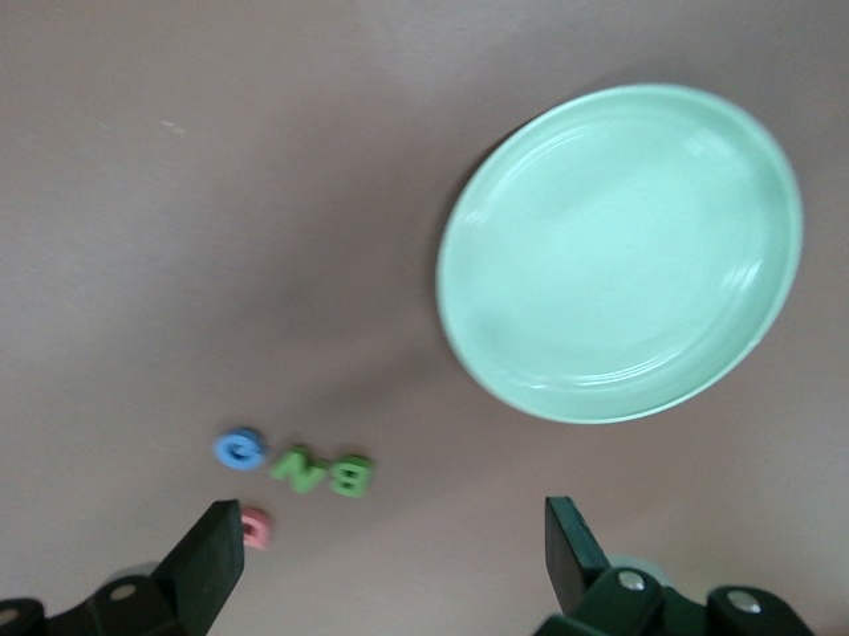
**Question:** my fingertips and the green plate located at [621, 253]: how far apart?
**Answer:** 20.9 cm.

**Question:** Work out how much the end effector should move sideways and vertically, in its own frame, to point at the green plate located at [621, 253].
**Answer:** Right: 12.6 cm / up: 8.2 cm.

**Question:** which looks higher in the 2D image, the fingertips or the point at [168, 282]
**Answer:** The point at [168, 282].

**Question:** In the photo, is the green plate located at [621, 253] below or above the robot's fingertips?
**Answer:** Above.

